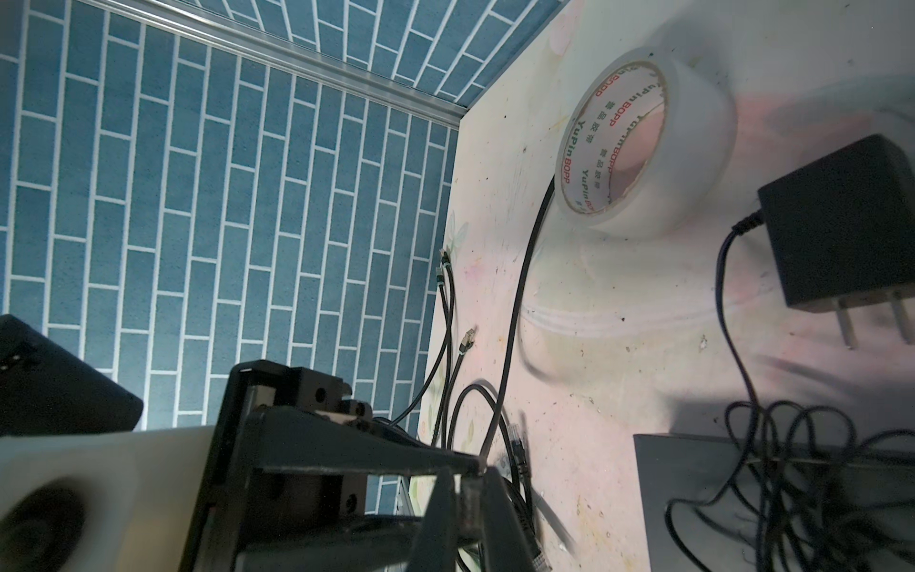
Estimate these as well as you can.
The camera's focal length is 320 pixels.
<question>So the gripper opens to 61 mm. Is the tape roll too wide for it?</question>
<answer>Yes</answer>
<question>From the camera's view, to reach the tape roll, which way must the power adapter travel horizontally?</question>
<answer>Left</answer>
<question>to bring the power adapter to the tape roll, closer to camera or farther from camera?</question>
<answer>Farther</answer>
